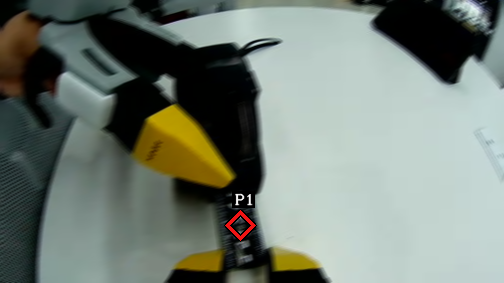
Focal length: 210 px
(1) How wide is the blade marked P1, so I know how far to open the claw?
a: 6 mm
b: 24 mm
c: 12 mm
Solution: b
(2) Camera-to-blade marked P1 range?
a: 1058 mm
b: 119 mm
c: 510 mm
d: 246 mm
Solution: b
